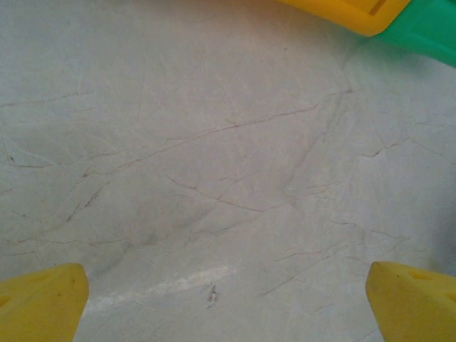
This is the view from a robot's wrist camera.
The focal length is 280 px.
how much do we translate the arm in the plane at right angles to the fingers to target the orange-yellow bin at pixel (366, 17)
Answer: Correction is 0.071 m to the right and 0.081 m up.
How far forward of the tool tip is the orange-yellow bin at pixel (366, 17), along the tool axis?
Answer: Around 0.092 m forward.
